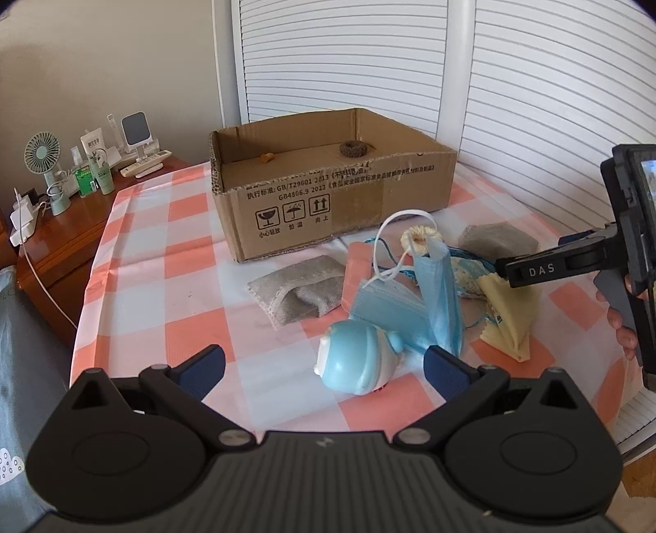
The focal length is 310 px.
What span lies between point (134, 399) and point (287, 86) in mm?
894

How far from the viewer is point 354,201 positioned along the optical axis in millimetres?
286

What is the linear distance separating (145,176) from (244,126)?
14.13 inches

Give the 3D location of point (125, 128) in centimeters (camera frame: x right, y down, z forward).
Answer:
(-48.2, -35.3, 55.8)

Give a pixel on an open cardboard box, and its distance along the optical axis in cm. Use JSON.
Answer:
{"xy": [328, 205], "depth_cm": 27.8}

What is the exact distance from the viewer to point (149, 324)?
23.3 cm

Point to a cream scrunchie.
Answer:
(420, 240)

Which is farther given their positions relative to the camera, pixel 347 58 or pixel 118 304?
pixel 347 58

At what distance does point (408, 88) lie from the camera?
1.737 feet

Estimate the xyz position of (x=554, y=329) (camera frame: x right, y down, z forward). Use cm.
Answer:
(20.0, 4.7, 20.9)

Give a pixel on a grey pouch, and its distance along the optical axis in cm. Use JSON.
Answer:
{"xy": [304, 289], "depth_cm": 23.4}

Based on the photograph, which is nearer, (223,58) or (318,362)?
(318,362)

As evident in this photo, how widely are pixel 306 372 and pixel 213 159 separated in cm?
24.7

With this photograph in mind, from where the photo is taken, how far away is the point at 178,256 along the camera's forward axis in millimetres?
295

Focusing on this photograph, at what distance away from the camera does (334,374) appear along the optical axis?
0.543 feet

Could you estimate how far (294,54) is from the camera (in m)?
0.668

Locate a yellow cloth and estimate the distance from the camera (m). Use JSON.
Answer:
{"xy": [511, 316], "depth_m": 0.198}

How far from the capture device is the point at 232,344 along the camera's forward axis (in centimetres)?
22.2

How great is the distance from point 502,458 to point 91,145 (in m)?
0.769

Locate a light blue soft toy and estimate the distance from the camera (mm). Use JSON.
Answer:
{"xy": [359, 357], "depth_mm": 163}

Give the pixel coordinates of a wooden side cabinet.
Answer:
(62,242)

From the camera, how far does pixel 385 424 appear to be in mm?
172

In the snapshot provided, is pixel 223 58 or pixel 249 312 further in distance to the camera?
pixel 223 58
